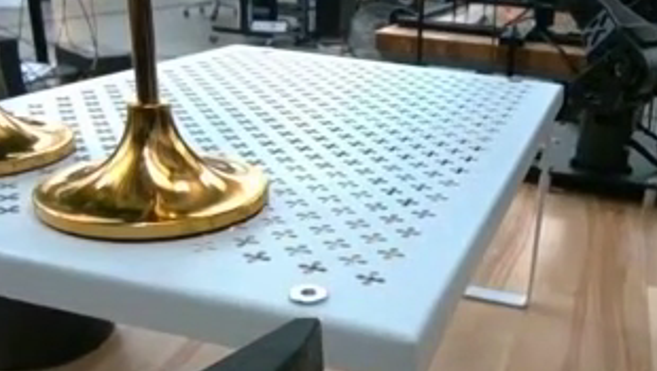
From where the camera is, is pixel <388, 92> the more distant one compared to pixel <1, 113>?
Yep.
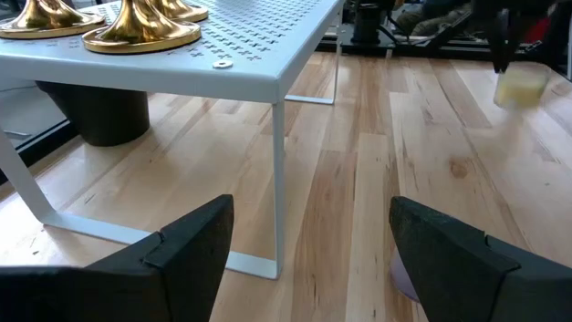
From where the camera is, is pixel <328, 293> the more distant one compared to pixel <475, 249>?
Yep.
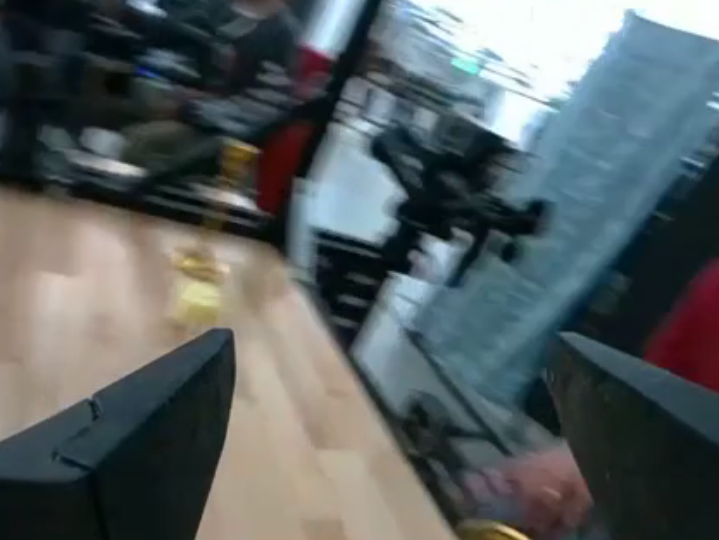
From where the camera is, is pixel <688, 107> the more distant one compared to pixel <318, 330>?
Yep.
